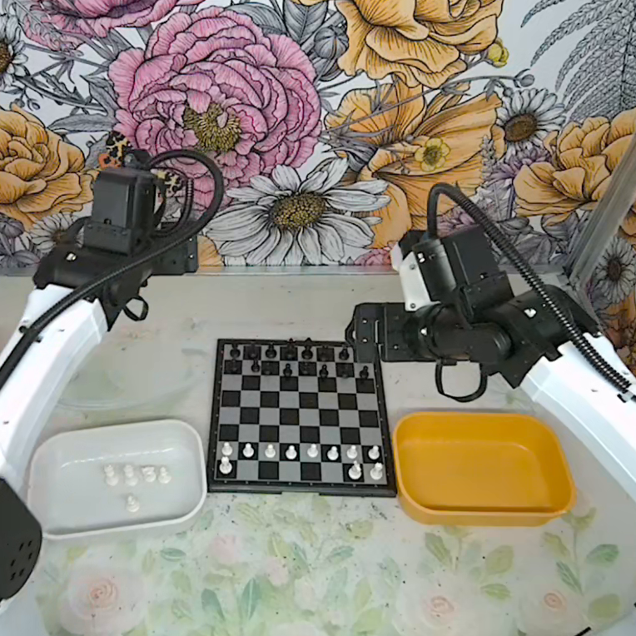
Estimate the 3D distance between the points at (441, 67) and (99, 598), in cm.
92.6
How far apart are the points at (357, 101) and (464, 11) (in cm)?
19.7
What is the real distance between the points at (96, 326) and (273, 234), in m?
0.705
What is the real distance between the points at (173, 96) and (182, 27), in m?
0.110
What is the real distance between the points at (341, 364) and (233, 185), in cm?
37.3
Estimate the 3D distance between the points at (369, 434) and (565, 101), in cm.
62.5
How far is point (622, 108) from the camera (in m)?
1.037
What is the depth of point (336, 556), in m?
0.882
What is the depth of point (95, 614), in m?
0.831
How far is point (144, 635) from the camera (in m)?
0.814
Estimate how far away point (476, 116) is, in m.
1.039
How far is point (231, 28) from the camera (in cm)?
93.5
